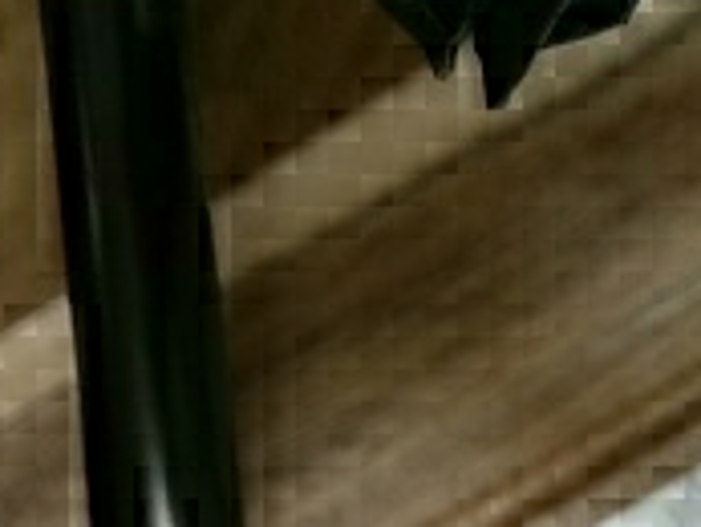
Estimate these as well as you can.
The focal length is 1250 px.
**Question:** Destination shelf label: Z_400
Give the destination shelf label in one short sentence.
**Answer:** The destination shelf label is Z_400.

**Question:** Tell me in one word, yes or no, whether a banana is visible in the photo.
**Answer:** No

**Question:** Tell me how far into the scene the surface at (103,302) sits, measured from the camera.
**Answer:** approx. 6.8 inches

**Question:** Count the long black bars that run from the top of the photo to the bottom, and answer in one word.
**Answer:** One

**Question:** Which one is farther, camera-wise: the surface at (301,156) or the surface at (79,14)?
**Answer:** the surface at (301,156)

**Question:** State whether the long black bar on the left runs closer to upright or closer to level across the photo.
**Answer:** closer to upright

**Question:** So how far away from us is the long round black bar handle at (139,322) in this picture?
**Answer:** approx. 6.8 inches

